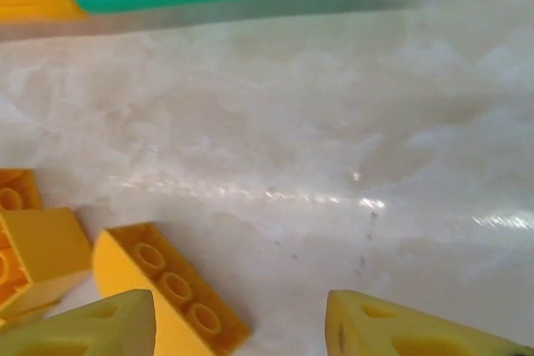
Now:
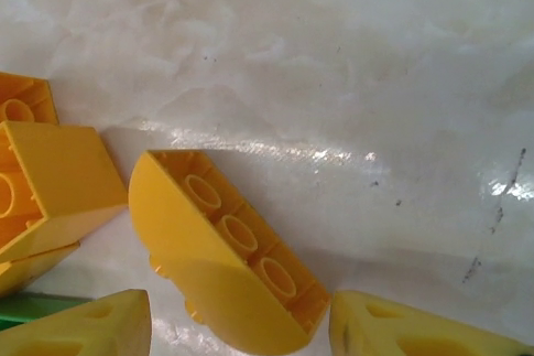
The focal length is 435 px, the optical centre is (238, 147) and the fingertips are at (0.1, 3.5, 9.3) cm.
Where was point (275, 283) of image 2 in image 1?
[203, 323]
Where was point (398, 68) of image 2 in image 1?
[287, 157]
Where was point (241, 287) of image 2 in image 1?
[173, 328]
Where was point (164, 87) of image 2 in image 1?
[122, 174]
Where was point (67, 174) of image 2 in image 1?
[47, 248]
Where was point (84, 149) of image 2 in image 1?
[61, 226]
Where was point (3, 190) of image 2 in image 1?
out of view
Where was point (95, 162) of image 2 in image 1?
[70, 236]
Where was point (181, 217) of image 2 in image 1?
[130, 278]
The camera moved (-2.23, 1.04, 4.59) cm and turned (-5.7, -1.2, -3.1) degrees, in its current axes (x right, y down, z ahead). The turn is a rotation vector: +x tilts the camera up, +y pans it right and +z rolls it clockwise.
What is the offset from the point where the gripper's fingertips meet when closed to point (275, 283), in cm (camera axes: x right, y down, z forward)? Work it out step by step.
In image 1: (203, 323)
Lens distortion: small
Corrected for the turn = (203, 323) rotated by (5.7, 1.2, 3.1) degrees = (205, 272)
Shift in x = 205 - 275 = -70 px
Pixels from centre = 205 - 238 = -33 px
Depth = (focal length * move right - pixels from centre * move ahead) / shift = (435 * (-2.23) - (-33) * 4.59) / (-70) = (-970.05 - (-151.47)) / (-70) = -818.58 / (-70) = 11.7 cm
Right of the camera = (x - centre x) * depth / focal length = (275 - 238) * 11.7 / 435 = 1.0 cm
Down from the camera = (y - centre y) * depth / focal length = (283 - 147) * 11.7 / 435 = 3.7 cm
From the fingertips = (right, down, depth) - fingertips = (1.0, 3.7, 11.7) - (0.1, 3.5, 9.3) = (0.9, 0.2, 2.4) cm
Between the fingers? no
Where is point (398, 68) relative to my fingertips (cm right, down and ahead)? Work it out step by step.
In image 1: (287, 157)
Lens distortion: small
Corrected for the turn = (287, 157) rotated by (5.7, 1.2, 3.1) degrees = (297, 117)
Shift in x = 297 - 398 = -101 px
Pixels from centre = 297 - 238 = 59 px
Depth = (focal length * move right - pixels from centre * move ahead) / shift = (435 * (-2.23) - 59 * 4.59) / (-101) = (-970.05 - 270.81) / (-101) = -1240.86 / (-101) = 12.3 cm
Right of the camera = (x - centre x) * depth / focal length = (398 - 238) * 12.3 / 435 = 4.5 cm
Down from the camera = (y - centre y) * depth / focal length = (68 - 147) * 12.3 / 435 = -2.2 cm
From the fingertips = (right, down, depth) - fingertips = (4.5, -2.2, 12.3) - (0.1, 3.5, 9.3) = (4.4, -5.7, 3.0) cm
Between the fingers? no
